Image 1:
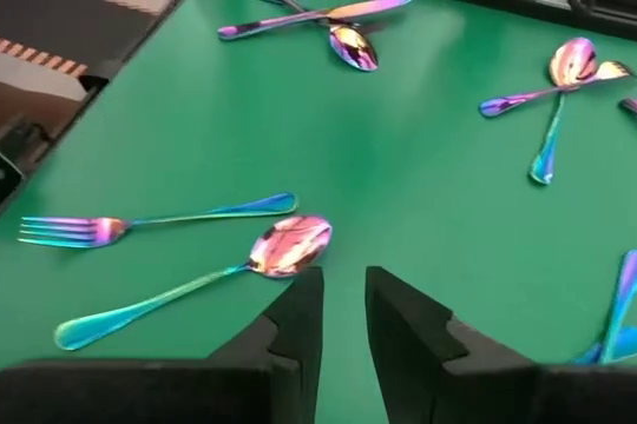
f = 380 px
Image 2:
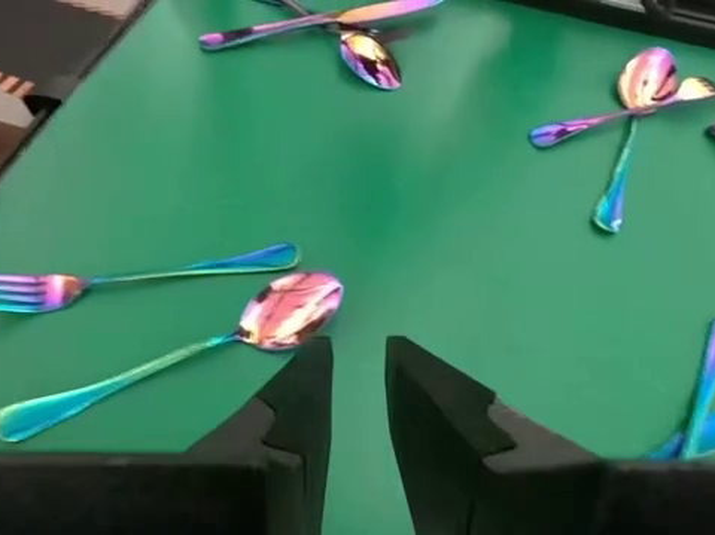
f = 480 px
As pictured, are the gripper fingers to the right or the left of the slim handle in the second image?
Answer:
right
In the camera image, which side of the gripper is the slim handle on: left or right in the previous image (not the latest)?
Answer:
left
